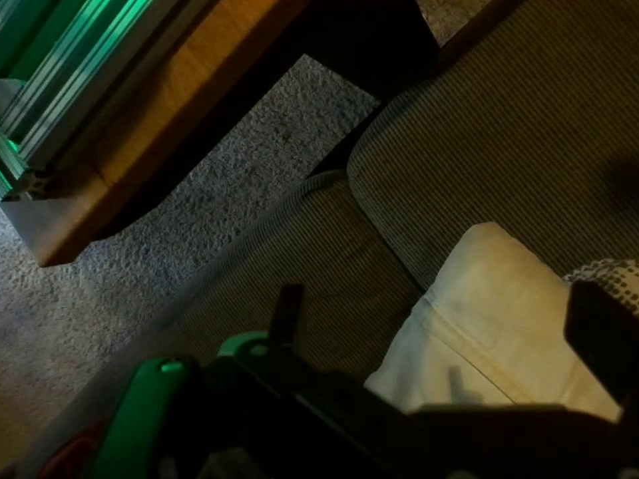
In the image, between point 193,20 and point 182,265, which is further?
point 182,265

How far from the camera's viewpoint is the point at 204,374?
0.114 m

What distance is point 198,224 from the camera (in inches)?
48.88

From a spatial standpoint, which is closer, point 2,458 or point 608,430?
point 608,430

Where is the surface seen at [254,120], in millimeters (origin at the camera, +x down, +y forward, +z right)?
(-278, 1154, -150)

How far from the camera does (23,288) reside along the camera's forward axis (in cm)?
148.8

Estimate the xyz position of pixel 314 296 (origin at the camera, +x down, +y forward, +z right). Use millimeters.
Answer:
(77, 659, -6)

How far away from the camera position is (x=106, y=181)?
38.1 cm

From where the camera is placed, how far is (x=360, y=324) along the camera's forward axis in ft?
2.118

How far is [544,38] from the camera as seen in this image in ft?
1.681

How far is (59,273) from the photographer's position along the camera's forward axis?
1.430 meters

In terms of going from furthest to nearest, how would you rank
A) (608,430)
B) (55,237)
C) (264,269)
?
(264,269)
(55,237)
(608,430)

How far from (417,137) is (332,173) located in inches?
5.14

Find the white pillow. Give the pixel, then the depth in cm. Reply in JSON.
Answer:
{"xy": [496, 299], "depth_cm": 39.5}

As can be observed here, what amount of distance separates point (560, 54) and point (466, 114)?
112 millimetres

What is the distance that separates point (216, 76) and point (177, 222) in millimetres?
965

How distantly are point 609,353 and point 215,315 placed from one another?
25.04 inches

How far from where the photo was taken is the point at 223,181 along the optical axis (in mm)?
1201
